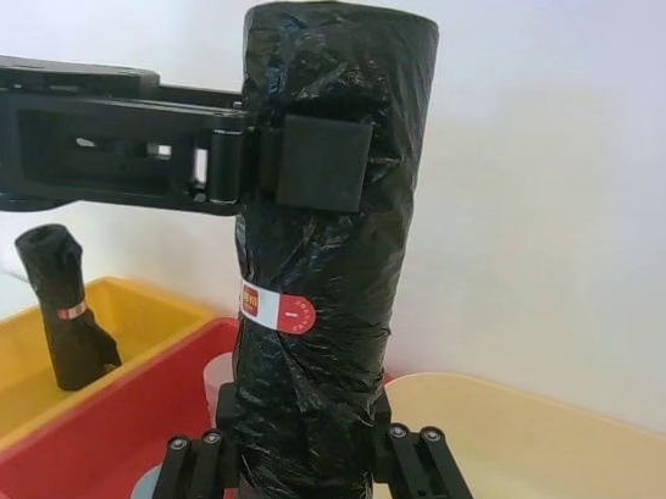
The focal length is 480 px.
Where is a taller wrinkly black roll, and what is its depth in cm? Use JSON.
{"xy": [322, 60], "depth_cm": 9.8}
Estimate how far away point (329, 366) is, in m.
0.133
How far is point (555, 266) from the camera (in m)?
0.290
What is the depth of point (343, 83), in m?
0.099
